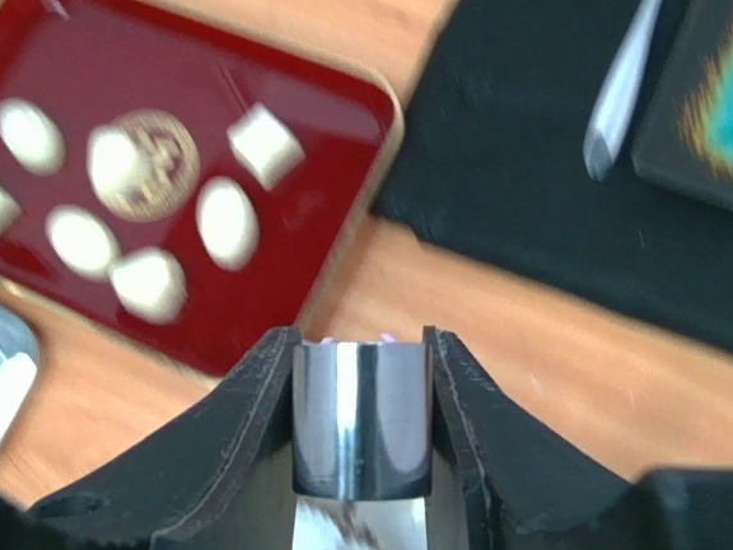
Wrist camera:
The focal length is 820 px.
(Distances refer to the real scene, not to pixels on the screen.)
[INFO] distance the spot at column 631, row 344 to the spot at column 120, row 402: 23.4 cm
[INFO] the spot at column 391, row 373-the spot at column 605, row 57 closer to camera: the spot at column 391, row 373
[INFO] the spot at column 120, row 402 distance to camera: 38.3 cm
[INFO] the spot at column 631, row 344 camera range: 36.4 cm
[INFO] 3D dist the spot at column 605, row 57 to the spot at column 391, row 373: 32.6 cm
